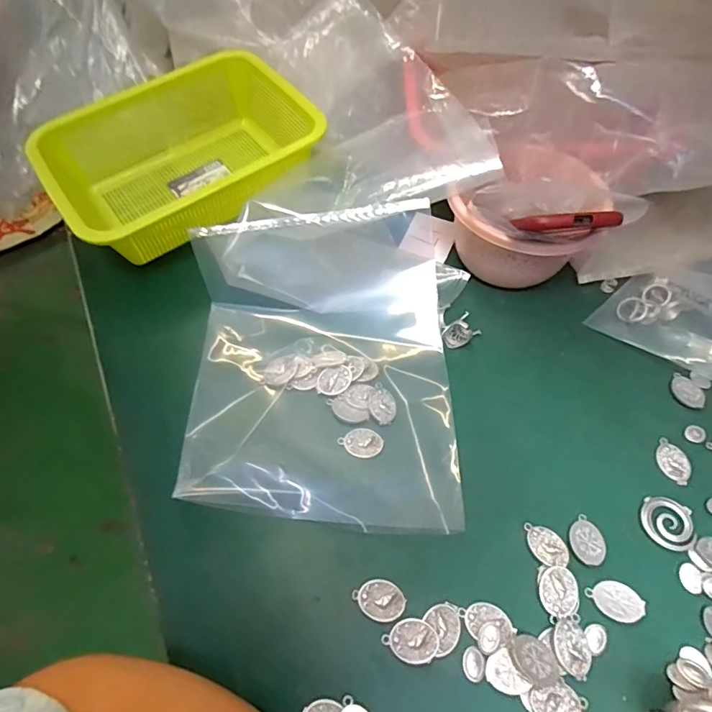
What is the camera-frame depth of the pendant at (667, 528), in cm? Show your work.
Edges: (640, 524), (693, 524)
Actual span parallel to the image plane ≈ 4.1 cm
Span in pixels = 693 − 640 = 53 px
Focal length ≈ 470 px
Distance = focal length × actual span ÷ span in pixels = 470 × 4.1 ÷ 53 = 36.4 cm
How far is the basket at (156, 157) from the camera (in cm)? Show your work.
Edges: (63, 220), (306, 97)
Actual span parallel to the image plane ≈ 28.9 cm
Span in pixels = √((306 − 63)² + (220 − 97)²) = 272 px
Distance = focal length × actual span ÷ span in pixels = 470 × 28.9 ÷ 272 = 49.9 cm
